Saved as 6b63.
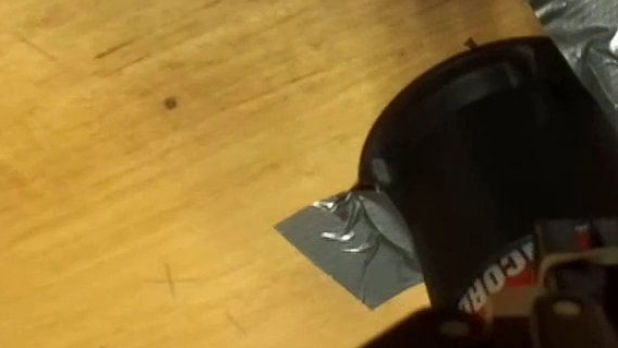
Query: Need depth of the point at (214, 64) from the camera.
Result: Approximately 23.8 centimeters
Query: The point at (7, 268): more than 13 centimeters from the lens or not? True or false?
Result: True
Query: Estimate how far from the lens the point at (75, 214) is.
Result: Approximately 27.6 centimeters
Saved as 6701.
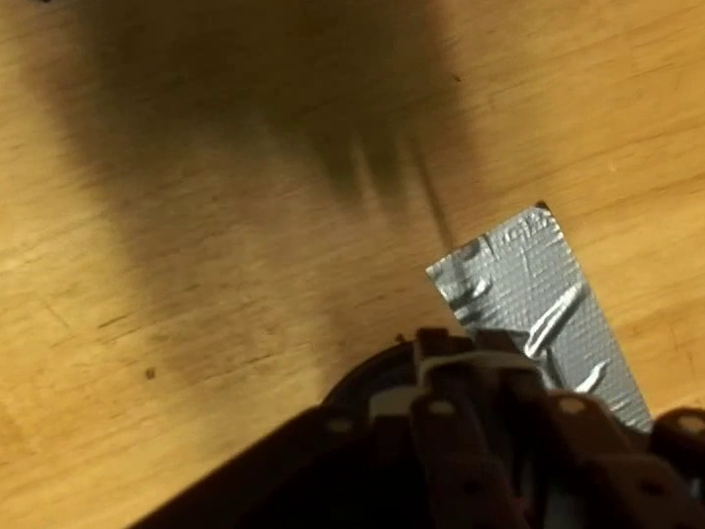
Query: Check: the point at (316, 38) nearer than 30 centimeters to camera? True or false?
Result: True
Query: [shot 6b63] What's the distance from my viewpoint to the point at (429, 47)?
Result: Approximately 24.2 centimeters
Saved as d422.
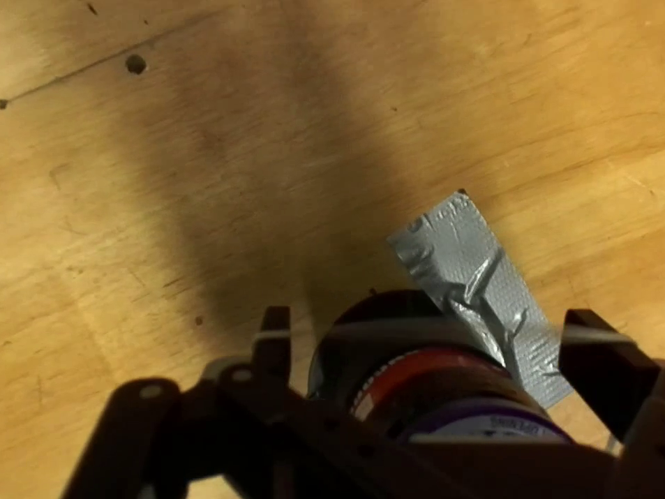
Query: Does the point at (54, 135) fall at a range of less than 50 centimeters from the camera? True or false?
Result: True
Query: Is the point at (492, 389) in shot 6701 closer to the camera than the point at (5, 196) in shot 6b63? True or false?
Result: True
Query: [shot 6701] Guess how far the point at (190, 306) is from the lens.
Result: Approximately 25.2 centimeters
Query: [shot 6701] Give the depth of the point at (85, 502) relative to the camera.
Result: Approximately 27.5 centimeters
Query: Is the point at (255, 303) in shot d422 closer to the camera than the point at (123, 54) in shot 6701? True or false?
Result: False
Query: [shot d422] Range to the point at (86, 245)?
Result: Approximately 25.9 centimeters
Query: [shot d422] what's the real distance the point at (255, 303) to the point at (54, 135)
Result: Approximately 12.9 centimeters
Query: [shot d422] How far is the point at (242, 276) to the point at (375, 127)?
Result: Approximately 10.1 centimeters
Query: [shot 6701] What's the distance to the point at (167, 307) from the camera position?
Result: Approximately 25.1 centimeters
